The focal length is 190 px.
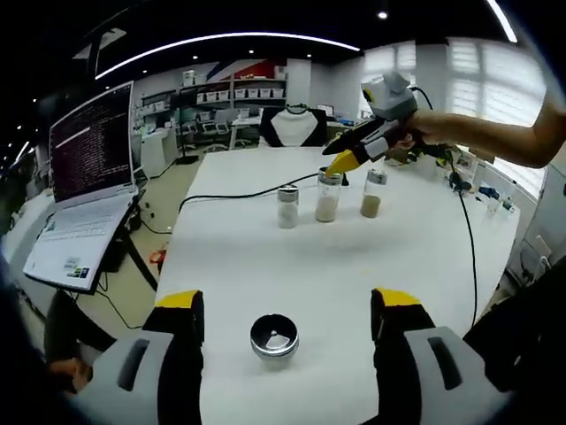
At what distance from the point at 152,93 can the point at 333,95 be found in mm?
5020

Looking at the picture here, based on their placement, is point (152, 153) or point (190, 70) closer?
point (152, 153)

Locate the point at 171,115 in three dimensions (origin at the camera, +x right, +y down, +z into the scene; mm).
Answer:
(-3140, -2529, 3736)

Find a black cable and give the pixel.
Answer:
(238, 197)

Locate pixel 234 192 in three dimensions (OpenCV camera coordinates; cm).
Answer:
(-17.0, -5.7, 56.2)

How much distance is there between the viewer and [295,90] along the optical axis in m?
4.142

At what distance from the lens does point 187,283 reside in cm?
27.1

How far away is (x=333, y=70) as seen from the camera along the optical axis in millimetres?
4099

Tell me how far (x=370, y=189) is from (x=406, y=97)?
27.3 centimetres

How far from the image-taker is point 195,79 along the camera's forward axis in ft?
11.212

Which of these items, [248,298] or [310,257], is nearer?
[248,298]

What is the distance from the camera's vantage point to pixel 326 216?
44.2 centimetres

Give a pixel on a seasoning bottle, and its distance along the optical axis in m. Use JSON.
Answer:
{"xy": [274, 336], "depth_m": 0.138}

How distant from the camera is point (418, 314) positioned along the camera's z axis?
0.069m

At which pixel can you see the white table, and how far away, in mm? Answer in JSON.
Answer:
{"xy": [265, 265], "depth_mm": 327}

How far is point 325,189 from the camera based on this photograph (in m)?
0.408

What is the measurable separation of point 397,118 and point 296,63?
5.180 metres

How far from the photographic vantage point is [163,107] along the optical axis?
347.6 centimetres

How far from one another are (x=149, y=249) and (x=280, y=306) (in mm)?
1622

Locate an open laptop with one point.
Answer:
(88, 167)

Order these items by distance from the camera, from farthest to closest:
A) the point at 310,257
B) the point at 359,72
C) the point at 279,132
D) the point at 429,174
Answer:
the point at 359,72, the point at 279,132, the point at 429,174, the point at 310,257
